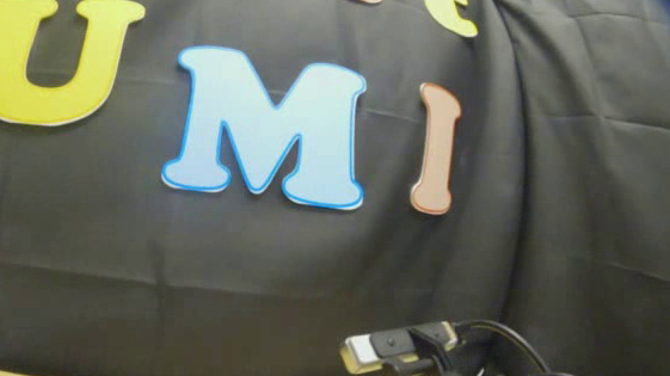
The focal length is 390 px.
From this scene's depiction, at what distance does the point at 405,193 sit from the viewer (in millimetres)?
903

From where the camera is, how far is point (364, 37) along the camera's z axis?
35.50 inches

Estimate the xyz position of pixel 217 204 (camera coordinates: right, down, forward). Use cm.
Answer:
(-22.0, 3.5, 69.5)

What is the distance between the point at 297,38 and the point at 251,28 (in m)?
0.11

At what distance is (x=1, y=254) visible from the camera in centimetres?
48.6

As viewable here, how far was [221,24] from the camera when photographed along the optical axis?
2.429ft

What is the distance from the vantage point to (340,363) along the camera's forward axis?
0.82 m

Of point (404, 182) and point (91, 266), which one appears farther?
point (404, 182)

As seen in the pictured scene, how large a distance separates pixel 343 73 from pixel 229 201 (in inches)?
16.64

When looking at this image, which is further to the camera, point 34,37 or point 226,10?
point 226,10

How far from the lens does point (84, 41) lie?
1.969ft

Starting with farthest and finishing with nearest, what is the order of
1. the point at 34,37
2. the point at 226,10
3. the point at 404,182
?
the point at 404,182, the point at 226,10, the point at 34,37

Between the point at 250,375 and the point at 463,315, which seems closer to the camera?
the point at 250,375

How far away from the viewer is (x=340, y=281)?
812 mm

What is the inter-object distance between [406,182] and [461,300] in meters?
0.41

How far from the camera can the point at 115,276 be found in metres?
0.59

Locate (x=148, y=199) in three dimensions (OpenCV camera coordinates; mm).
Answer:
(-336, 21, 634)

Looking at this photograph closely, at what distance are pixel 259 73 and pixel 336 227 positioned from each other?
395mm

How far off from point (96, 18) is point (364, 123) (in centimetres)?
62.8

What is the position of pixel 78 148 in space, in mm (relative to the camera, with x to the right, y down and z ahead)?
(-454, -96, 578)

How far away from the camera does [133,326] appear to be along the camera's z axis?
60.1 cm

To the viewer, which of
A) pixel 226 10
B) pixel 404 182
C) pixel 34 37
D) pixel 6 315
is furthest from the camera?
pixel 404 182

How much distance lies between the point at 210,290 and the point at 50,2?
2.554 ft
